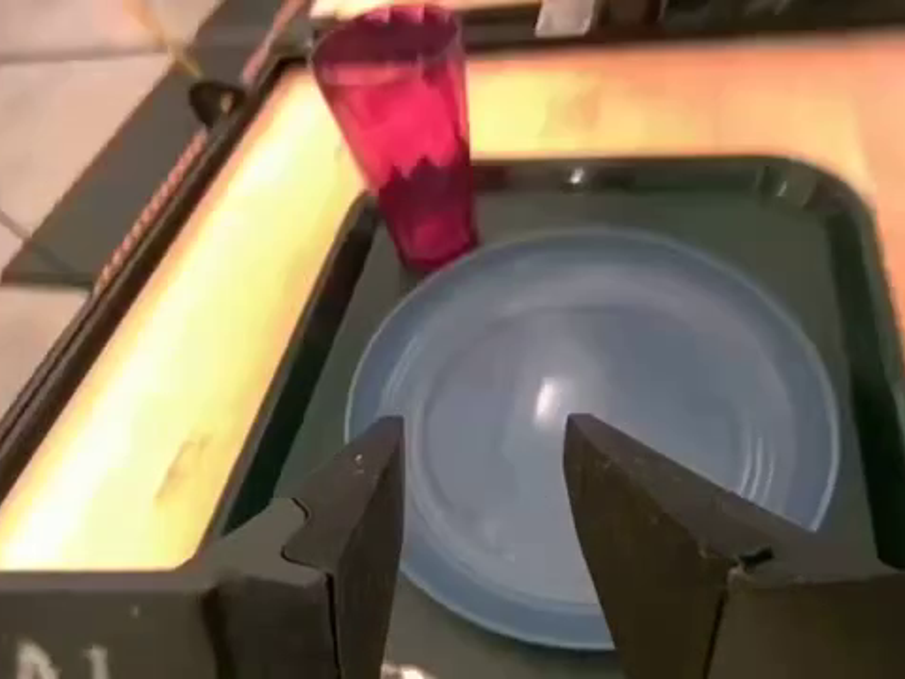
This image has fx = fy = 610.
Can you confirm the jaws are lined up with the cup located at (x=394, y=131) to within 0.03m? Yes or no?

no

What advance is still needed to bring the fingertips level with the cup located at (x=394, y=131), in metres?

0.288m

